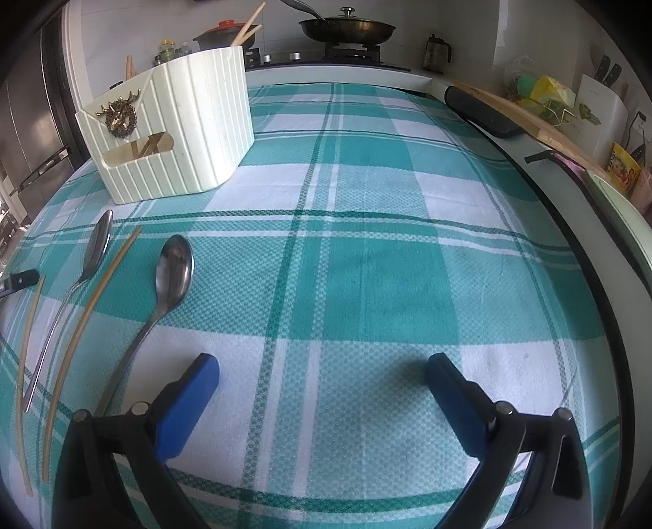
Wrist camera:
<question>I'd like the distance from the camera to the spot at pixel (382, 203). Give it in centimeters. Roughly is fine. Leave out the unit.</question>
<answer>18</answer>
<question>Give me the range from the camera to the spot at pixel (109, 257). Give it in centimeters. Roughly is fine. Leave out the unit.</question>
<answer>15</answer>
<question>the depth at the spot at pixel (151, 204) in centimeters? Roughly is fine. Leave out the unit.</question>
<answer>19</answer>
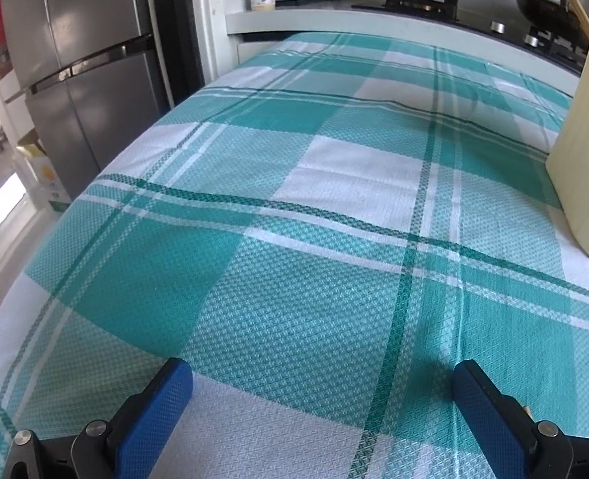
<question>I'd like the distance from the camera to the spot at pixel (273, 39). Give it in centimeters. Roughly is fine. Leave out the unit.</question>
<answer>56</answer>
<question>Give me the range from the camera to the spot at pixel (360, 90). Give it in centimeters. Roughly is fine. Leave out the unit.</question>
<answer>28</answer>
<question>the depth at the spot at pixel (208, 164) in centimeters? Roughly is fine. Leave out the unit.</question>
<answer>20</answer>
